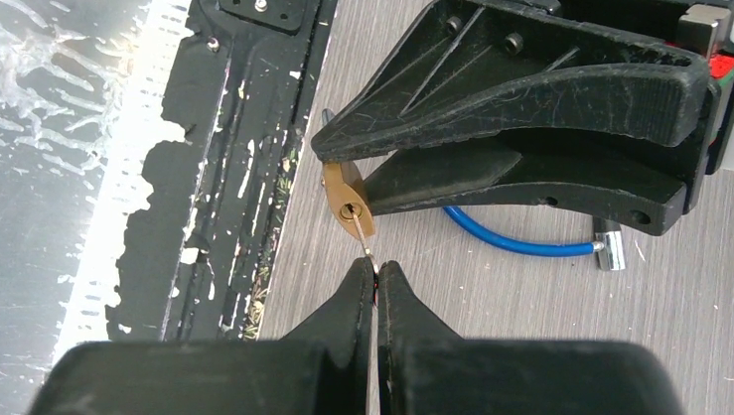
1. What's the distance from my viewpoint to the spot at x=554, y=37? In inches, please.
5.1 inches
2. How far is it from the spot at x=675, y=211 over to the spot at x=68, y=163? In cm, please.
38.3 centimeters
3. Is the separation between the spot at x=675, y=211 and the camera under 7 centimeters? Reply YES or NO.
NO
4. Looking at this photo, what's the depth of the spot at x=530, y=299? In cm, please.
41.6 centimeters
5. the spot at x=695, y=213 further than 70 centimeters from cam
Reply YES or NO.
NO
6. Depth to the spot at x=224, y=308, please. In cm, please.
35.2 centimeters
